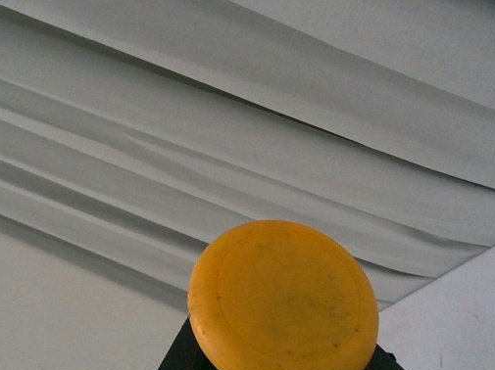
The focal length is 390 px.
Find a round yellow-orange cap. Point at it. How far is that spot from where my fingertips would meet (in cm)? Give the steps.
Where the fingertips would meet: at (248, 310), depth ~ 10.0 cm
Round yellow-orange cap: at (282, 308), depth ~ 7.0 cm
Forward = object depth - fingertip depth = 7.0 - 10.0 = -3.0 cm
Right of the fingertips ~ 0.4 cm
Down from the fingertips ~ -0.7 cm
Distance = sqrt(forward**2 + right**2 + down**2) = sqrt((-3.0)**2 + 0.4**2 + (-0.7)**2) = 3.1 cm
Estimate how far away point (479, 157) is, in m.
0.390
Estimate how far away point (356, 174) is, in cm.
45.3
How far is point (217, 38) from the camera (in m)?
0.358
